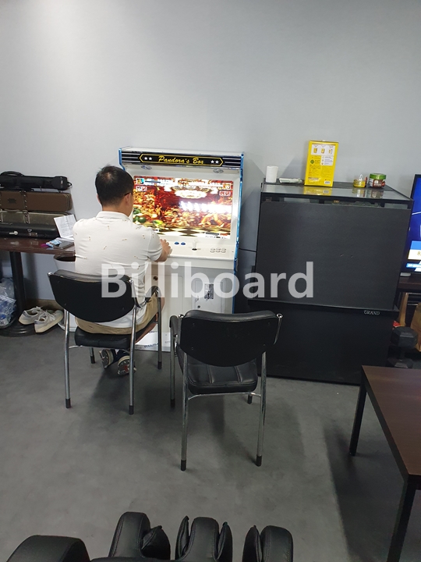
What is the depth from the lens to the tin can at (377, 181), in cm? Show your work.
Opposite edges: (368, 180), (385, 180)
Real span across the line of sight ≈ 10.9 cm
Span in the image = 385 − 368 = 17 px
Focal length ≈ 420 px
Depth = focal length × real span / span in the image = 420 × 10.9 / 17 = 269.3 cm
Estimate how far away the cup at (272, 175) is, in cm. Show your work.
Opposite edges: (271, 165), (271, 183)
Real span across the line of sight ≈ 11.4 cm
Span in the image = 183 − 165 = 18 px
Depth = focal length × real span / span in the image = 420 × 11.4 / 18 = 266.0 cm
